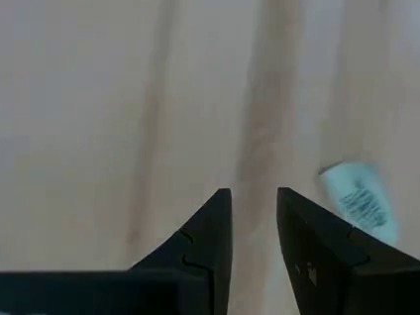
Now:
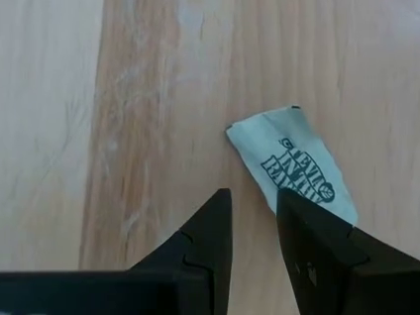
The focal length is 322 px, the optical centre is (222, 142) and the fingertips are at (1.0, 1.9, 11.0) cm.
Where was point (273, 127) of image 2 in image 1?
[349, 174]
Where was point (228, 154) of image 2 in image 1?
[319, 192]
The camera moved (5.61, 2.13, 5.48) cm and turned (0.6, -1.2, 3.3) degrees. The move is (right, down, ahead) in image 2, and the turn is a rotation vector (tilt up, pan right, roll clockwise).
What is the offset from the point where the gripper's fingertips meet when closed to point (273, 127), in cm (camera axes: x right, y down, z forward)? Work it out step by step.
Match in image 1: (349, 174)
Lens distortion: small
With the camera's turn undone = (349, 174) rotated by (-0.6, 1.2, -3.3) degrees = (359, 170)
Disparity in x = 359 − 273 = 86 px
Pixels from centre = 359 − 222 = 137 px
Depth = (focal length × move right − pixels from centre × move ahead) ÷ disparity = (322 × 5.61 − 137 × 5.48) ÷ 86 = (1806.42 − 750.76) ÷ 86 = 1055.66 ÷ 86 = 12.3 cm
Right of the camera = (x − centre x) × depth ÷ focal length = (273 − 222) × 12.3 ÷ 322 = 1.9 cm
Down from the camera = (y − centre y) × depth ÷ focal length = (127 − 142) × 12.3 ÷ 322 = -0.6 cm
From the fingertips = (right, down, depth) − fingertips = (1.9, -0.6, 12.3) − (1.0, 1.9, 11.0) = (0.9, -2.5, 1.3) cm
Between the fingers? no
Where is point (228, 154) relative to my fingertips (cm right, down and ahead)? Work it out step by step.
Match in image 1: (319, 192)
Lens distortion: small
With the camera's turn undone = (319, 192) rotated by (-0.6, 1.2, -3.3) degrees = (329, 190)
Disparity in x = 329 − 228 = 101 px
Pixels from centre = 329 − 222 = 107 px
Depth = (focal length × move right − pixels from centre × move ahead) ÷ disparity = (322 × 5.61 − 107 × 5.48) ÷ 101 = (1806.42 − 586.36) ÷ 101 = 1220.06 ÷ 101 = 12.1 cm
Right of the camera = (x − centre x) × depth ÷ focal length = (228 − 222) × 12.1 ÷ 322 = 0.2 cm
Down from the camera = (y − centre y) × depth ÷ focal length = (154 − 142) × 12.1 ÷ 322 = 0.5 cm
From the fingertips = (right, down, depth) − fingertips = (0.2, 0.5, 12.1) − (1.0, 1.9, 11.0) = (-0.8, -1.4, 1.1) cm
Between the fingers? no
